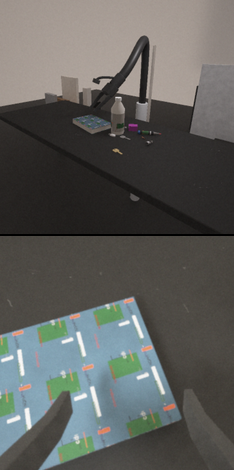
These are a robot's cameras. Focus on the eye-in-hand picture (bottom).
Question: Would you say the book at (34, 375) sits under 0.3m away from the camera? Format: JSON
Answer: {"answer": true}

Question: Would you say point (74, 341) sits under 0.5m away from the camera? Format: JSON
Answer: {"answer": true}

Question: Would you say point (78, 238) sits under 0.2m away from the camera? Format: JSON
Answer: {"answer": false}

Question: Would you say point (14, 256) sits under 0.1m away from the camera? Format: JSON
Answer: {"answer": false}

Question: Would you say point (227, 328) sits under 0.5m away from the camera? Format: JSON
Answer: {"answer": true}

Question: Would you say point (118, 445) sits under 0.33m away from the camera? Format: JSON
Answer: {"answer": true}

